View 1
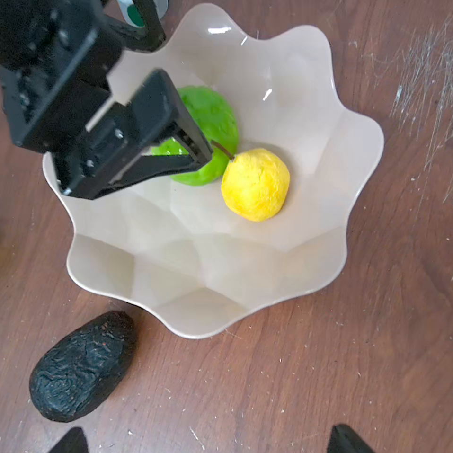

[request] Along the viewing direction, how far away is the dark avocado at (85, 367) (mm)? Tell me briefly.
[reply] About 233 millimeters from the camera.
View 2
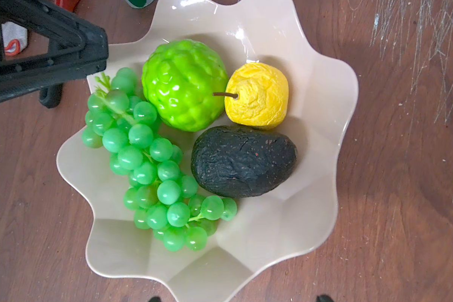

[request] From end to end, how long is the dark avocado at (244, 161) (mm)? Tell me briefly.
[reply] Looks like 81 millimeters.
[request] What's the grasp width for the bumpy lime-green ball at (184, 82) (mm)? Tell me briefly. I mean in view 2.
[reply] Maybe 64 millimeters.
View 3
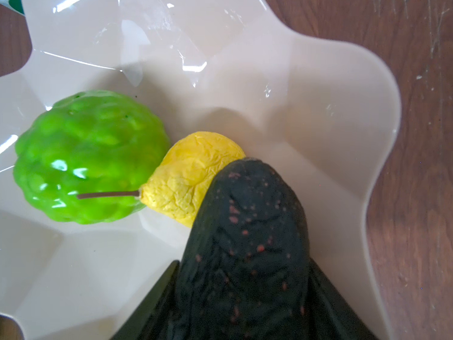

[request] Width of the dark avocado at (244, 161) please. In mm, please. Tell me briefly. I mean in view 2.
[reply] That'd be about 55 millimeters.
